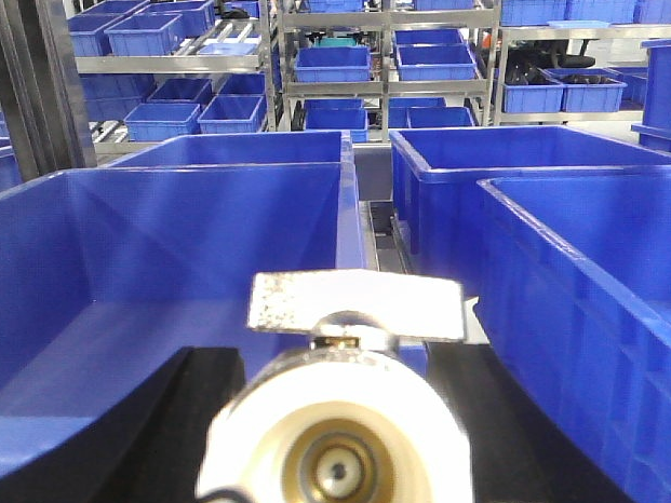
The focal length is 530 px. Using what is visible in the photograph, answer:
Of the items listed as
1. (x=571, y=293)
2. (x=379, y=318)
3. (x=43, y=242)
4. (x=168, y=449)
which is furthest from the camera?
(x=43, y=242)

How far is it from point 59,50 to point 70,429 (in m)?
0.578

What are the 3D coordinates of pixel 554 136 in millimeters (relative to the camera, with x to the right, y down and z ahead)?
(429, -226, 1049)

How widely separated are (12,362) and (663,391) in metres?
0.509

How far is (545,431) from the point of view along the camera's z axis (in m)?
0.088

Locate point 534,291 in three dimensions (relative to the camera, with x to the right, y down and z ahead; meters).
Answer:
(0.158, 0.032, 0.433)

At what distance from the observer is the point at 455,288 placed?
0.127m

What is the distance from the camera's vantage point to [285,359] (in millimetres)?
105

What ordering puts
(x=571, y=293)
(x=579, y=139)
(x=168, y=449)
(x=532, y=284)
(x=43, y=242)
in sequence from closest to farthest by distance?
(x=168, y=449) → (x=571, y=293) → (x=532, y=284) → (x=43, y=242) → (x=579, y=139)

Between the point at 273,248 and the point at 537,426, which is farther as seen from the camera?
the point at 273,248

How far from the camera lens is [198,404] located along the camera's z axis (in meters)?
0.098

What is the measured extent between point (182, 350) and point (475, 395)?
0.061 metres

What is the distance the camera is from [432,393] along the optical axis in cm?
9.7

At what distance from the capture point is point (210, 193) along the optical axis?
2.013ft

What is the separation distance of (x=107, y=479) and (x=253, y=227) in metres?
0.563

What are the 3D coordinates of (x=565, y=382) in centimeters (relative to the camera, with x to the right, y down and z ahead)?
(16.1, 9.2, 38.4)

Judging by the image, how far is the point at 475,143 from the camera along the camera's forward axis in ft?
3.442

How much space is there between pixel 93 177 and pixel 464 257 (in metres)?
0.446

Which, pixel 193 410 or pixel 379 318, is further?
pixel 379 318

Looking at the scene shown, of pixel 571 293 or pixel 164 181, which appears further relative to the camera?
pixel 164 181

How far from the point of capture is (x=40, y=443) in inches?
8.85

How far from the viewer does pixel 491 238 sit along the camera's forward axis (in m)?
0.559

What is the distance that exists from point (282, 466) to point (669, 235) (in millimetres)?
646
